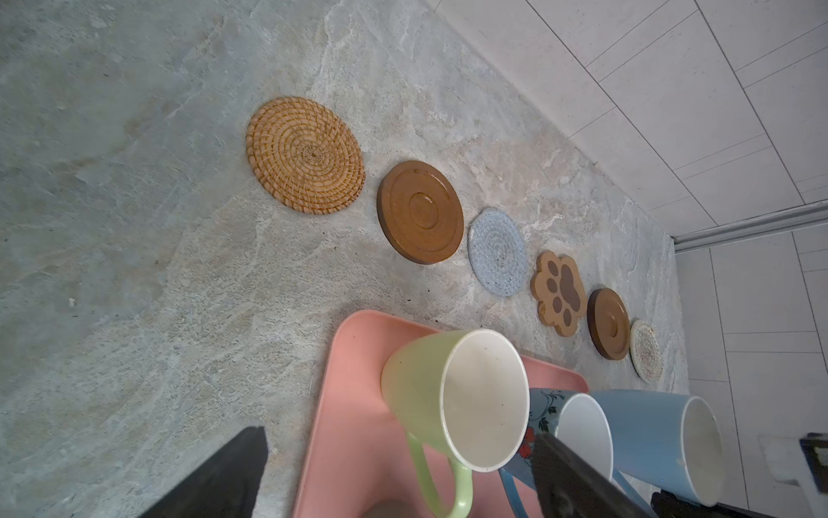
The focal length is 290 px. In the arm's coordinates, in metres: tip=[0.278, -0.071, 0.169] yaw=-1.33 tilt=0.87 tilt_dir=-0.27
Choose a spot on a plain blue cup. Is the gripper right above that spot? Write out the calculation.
Plain blue cup: at (641, 431)
Where the gripper would land: (293, 393)
Offset right in the image ≈ 0.322 m
Offset up in the image ≈ -0.043 m
Image right, in the arm's axes = (cos(yaw), sin(yaw)) = (cos(-1.33), sin(-1.33)) = (0.238, -0.971)
Image up, in the arm's axes = (-sin(yaw), cos(yaw)) = (0.971, 0.238)
Move = offset right × image right + offset up × image up = 0.322 × (0.238, -0.971) + (-0.043) × (0.971, 0.238) = (0.035, -0.323) m
Target = tip + move = (0.278, -0.071) + (0.035, -0.323) = (0.313, -0.394) m
Length of the move = √(0.035² + (-0.323)²) = 0.325 m
Lined up (within 0.02 m)? 0.325 ≥ 0.02, so no
